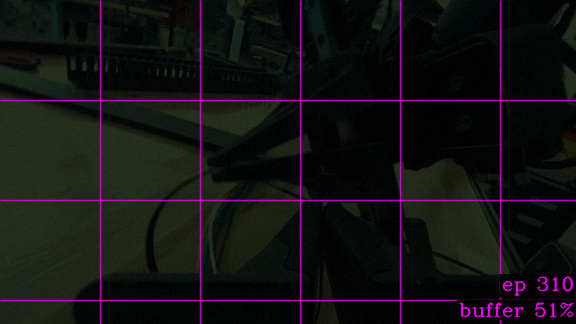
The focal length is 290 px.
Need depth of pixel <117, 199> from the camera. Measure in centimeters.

about 22.4 cm

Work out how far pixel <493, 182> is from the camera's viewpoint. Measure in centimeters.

about 61.7 cm

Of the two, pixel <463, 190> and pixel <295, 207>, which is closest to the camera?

pixel <295, 207>

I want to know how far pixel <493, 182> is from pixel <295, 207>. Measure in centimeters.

about 54.2 cm

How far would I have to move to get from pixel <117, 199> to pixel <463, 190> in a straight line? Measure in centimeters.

about 47.6 cm

